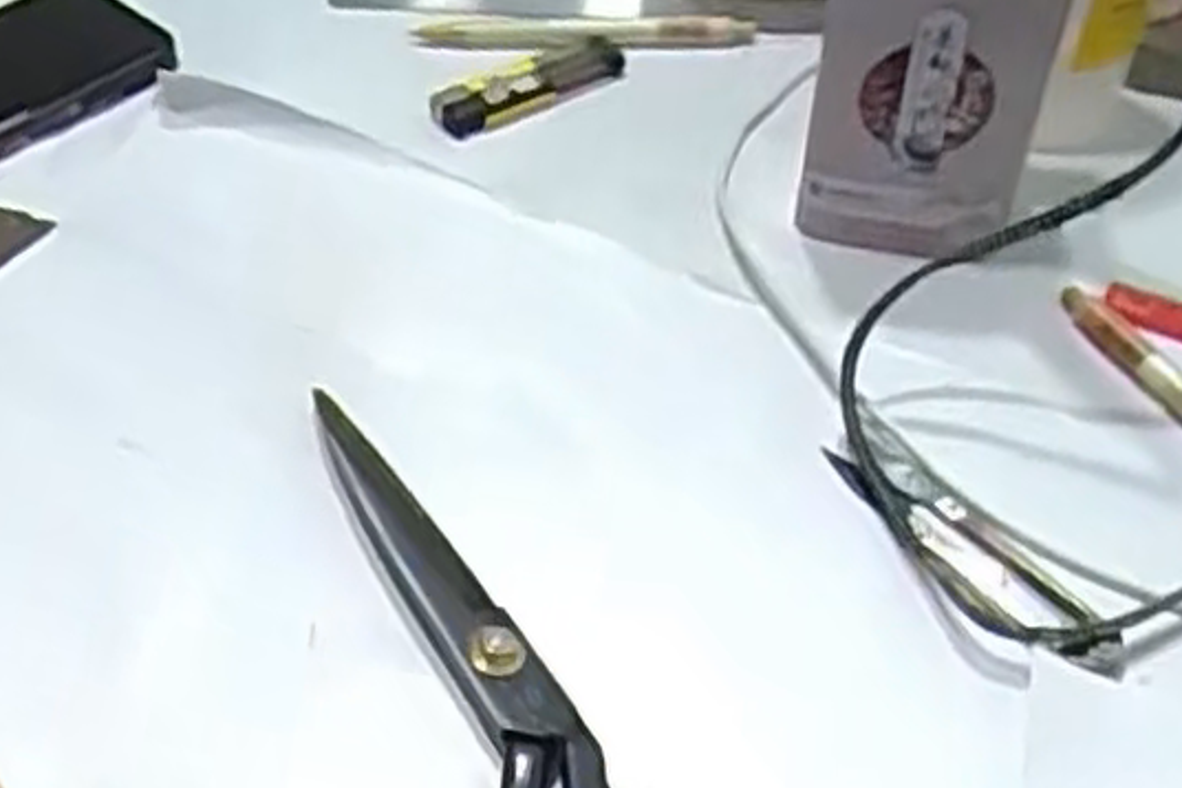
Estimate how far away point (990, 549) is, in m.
0.425
